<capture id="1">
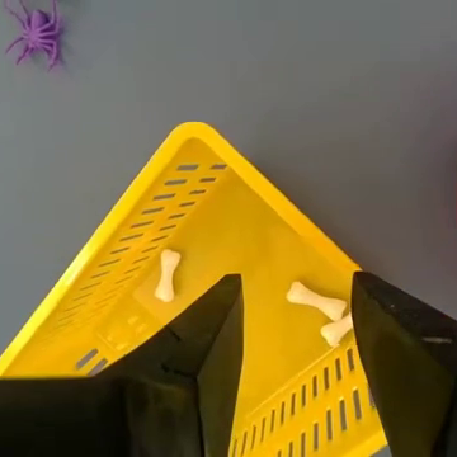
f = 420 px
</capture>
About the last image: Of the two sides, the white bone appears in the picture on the right.
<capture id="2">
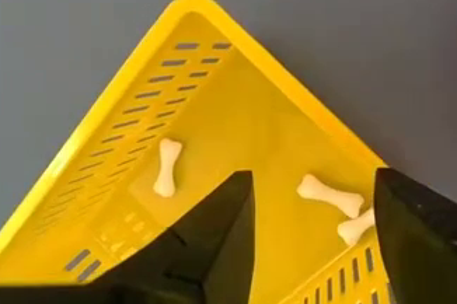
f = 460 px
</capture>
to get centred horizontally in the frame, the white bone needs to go left.
